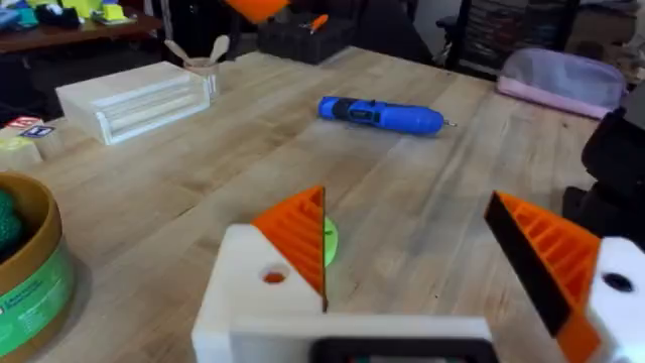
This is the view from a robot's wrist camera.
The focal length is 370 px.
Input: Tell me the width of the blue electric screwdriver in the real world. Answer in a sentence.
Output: To fit around the blue electric screwdriver, the fingers should spread 0.042 m.
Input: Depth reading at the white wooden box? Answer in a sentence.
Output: Looking through the camera, the white wooden box is about 0.532 m away.
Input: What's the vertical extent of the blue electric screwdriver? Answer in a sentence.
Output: In this pose, the height of the blue electric screwdriver is 0.042 m.
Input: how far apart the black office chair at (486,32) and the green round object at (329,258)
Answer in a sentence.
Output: The distance of the black office chair at (486,32) from the green round object at (329,258) is about 1.825 m.
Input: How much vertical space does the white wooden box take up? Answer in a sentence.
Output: In this pose, the height of the white wooden box is 0.053 m.
